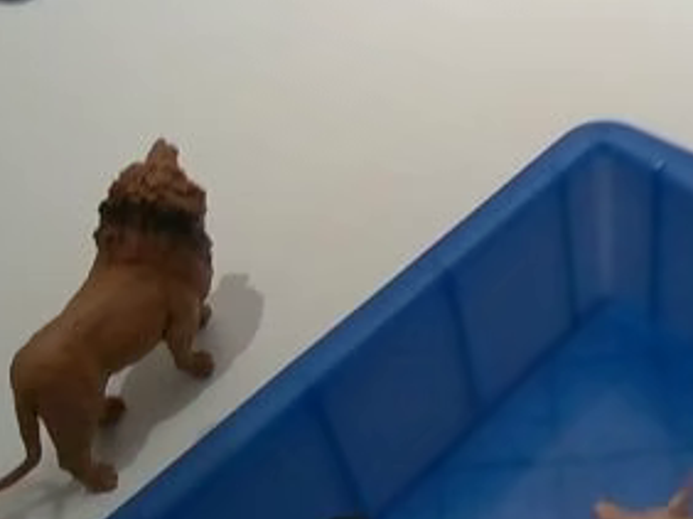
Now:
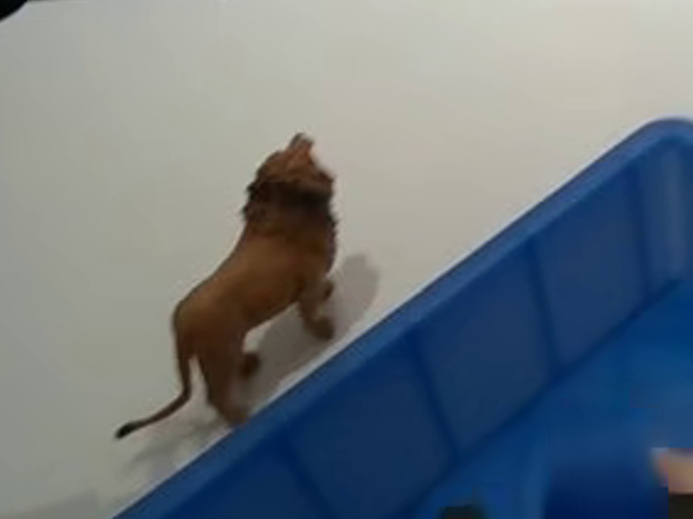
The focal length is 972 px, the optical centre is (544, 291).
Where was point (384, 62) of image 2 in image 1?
[258, 44]
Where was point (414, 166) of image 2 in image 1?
[298, 166]
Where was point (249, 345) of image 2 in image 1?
[110, 391]
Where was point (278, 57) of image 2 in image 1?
[133, 38]
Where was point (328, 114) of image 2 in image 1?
[194, 105]
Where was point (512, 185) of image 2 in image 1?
[413, 188]
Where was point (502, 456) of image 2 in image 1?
[420, 515]
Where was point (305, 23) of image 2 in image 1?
out of view
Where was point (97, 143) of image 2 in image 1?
out of view
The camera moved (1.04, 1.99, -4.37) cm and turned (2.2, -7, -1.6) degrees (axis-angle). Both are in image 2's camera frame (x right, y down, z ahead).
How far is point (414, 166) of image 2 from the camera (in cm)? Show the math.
In image 1: (298, 166)
Lens distortion: small
With the camera's turn undone = (298, 166) rotated by (-2.2, 7, 1.6) degrees = (425, 201)
Shift in y = 201 - 166 = 35 px
Pixels from centre = 201 - 291 = -90 px
Depth = (focal length * move down - pixels from centre * move ahead) / shift = (972 * 1.99 - (-90) * (-4.37)) / 35 = (1934.28 - 393.3) / 35 = 1540.98 / 35 = 44.0 cm
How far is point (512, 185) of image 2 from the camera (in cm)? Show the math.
In image 1: (413, 188)
Lens distortion: small
With the camera's turn undone = (413, 188) rotated by (-2.2, 7, 1.6) degrees = (535, 224)
Shift in y = 224 - 185 = 39 px
Pixels from centre = 224 - 291 = -67 px
Depth = (focal length * move down - pixels from centre * move ahead) / shift = (972 * 1.99 - (-67) * (-4.37)) / 39 = (1934.28 - 292.79) / 39 = 1641.49 / 39 = 42.1 cm
